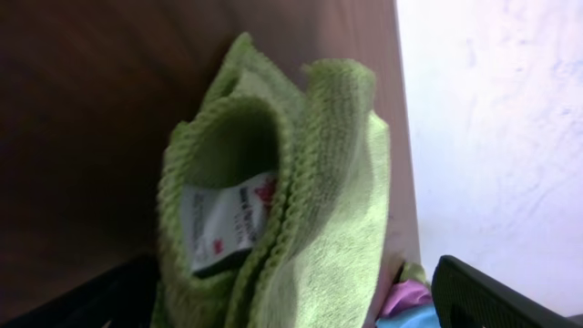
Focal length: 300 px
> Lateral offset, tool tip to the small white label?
19mm left
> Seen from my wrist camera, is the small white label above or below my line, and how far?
23mm up
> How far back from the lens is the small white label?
83mm
